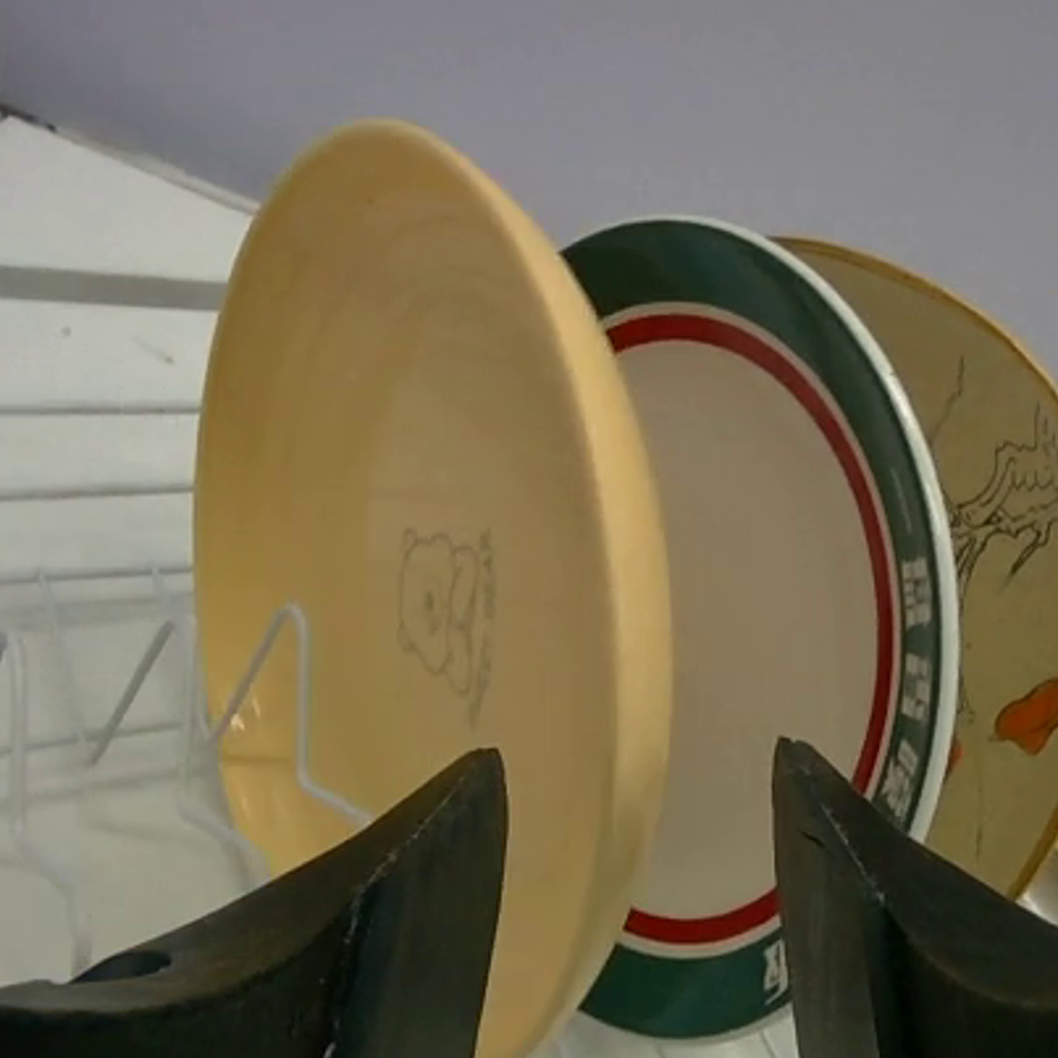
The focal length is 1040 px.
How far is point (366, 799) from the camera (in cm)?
25.1
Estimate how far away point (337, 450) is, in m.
0.246
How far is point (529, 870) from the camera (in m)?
0.187
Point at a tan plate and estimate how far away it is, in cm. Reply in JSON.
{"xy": [1012, 452], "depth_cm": 23.3}
